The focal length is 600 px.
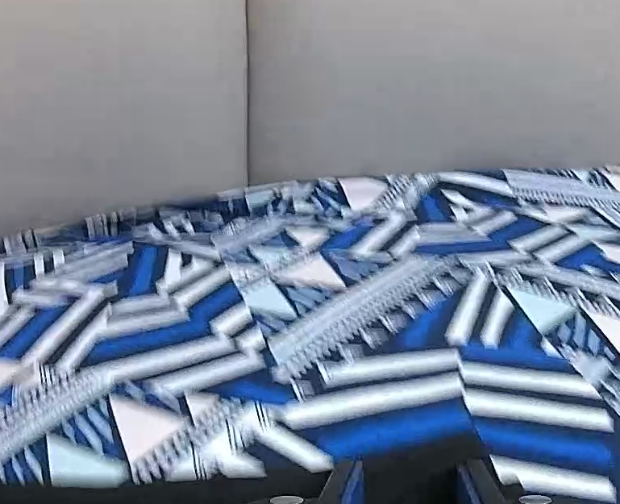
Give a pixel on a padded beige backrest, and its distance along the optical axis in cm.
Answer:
[415, 24], 37.2 cm

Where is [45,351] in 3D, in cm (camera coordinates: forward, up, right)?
(27.8, -4.4, -13.2)

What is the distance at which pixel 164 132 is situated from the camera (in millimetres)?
371

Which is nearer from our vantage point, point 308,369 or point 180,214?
point 308,369

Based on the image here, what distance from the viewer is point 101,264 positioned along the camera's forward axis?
34.0 centimetres

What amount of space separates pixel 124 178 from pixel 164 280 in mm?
85

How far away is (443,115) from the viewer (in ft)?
1.314

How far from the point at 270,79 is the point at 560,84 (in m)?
0.203

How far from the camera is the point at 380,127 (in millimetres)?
399

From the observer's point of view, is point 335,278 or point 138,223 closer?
point 335,278

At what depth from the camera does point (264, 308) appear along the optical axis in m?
0.307

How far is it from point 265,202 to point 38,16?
196mm

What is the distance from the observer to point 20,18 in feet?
1.068

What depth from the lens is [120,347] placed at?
11.07 inches

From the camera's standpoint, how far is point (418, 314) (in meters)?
0.298

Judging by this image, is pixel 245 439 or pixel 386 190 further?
pixel 386 190

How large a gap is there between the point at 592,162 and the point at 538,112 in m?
0.069

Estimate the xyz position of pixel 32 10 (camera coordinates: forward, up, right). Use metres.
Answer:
(0.327, 0.151, -0.174)
